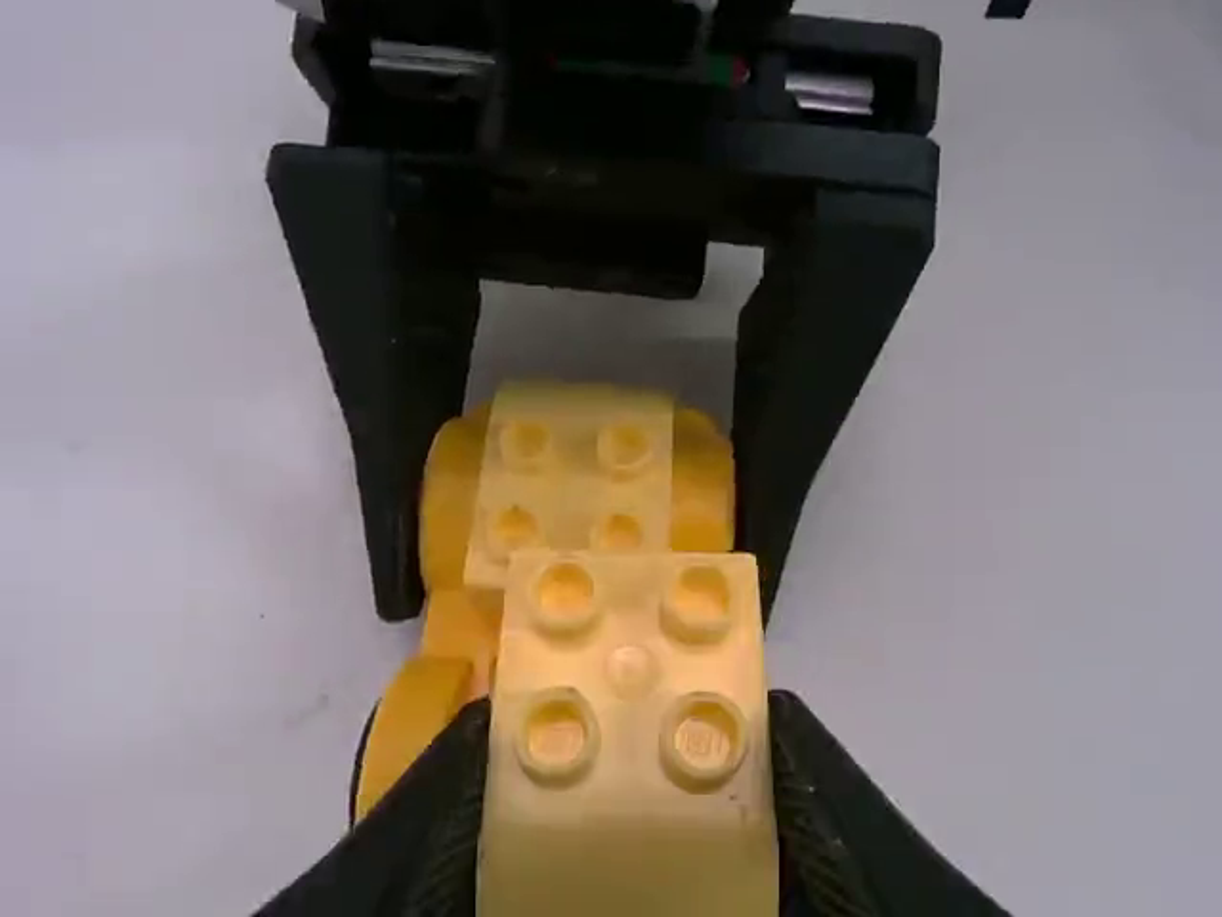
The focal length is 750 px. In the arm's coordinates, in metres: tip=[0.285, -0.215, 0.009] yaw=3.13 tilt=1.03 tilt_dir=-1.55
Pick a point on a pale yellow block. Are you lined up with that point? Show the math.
Pale yellow block: pixel (631, 822)
Going straight down, the gripper lands at: (631, 736)
Offset right in the image ≈ 0.001 m
Offset up in the image ≈ -0.012 m
Image right, in the arm's axes = (cos(yaw), sin(yaw)) = (cos(3.13), sin(3.13)) = (-1.000, 0.012)
Image up, in the arm's axes = (-sin(yaw), cos(yaw)) = (-0.012, -1.000)
Move = offset right * image right + offset up * image up = 0.001 * (-1.000, 0.012) + (-0.012) * (-0.012, -1.000) = (-0.001, 0.012) m
Goal = tip + move = (0.285, -0.215) + (-0.001, 0.012) = (0.284, -0.203) m
Length of the move = sqrt((-0.001)^2 + 0.012^2) = 0.012 m
Lined up (within 0.02 m)? 0.012 < 0.02, so yes
